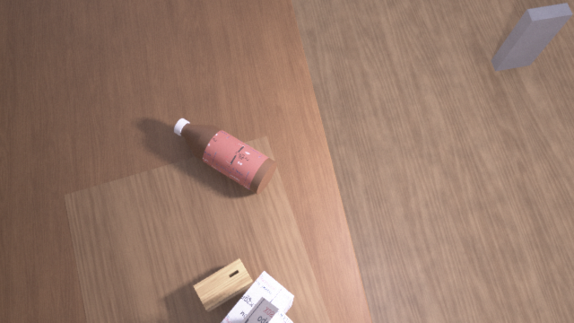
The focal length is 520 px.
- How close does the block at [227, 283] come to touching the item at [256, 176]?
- 11.6 centimetres.
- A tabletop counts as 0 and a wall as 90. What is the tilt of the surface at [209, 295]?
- 0°.
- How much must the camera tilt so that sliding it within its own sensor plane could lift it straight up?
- 68°.
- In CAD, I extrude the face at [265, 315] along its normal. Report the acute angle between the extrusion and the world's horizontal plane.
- 46°.
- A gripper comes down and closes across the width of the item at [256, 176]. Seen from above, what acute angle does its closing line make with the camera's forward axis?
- 32°.
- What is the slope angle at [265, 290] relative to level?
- 0°.
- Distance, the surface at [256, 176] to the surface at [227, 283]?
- 18.2 centimetres.
